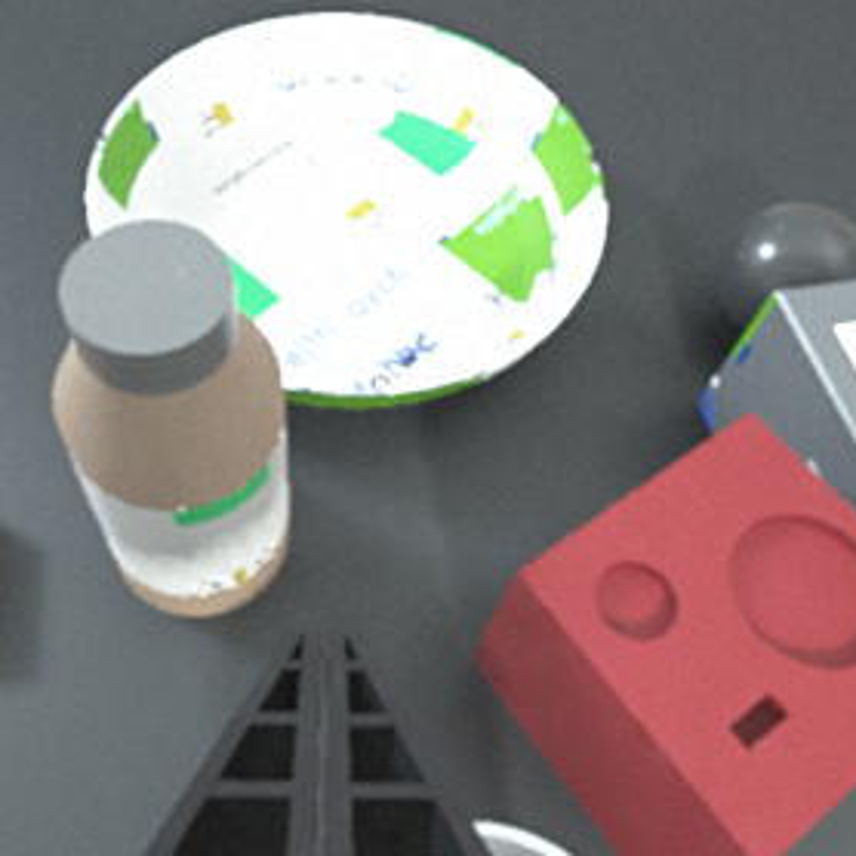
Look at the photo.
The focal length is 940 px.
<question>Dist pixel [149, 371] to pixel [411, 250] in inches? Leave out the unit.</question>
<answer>6</answer>
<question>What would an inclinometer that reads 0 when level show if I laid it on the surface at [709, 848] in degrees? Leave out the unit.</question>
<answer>90</answer>
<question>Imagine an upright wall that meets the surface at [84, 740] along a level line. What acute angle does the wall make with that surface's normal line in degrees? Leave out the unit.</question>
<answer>0</answer>
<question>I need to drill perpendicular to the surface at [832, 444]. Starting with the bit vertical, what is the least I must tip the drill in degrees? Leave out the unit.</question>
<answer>90</answer>
